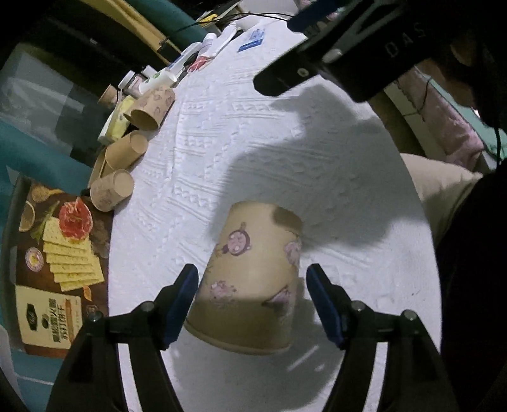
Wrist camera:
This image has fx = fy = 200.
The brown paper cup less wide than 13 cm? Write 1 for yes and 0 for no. 1
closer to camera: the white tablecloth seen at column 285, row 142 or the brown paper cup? the brown paper cup
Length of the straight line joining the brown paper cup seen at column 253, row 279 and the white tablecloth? approximately 13.9 cm
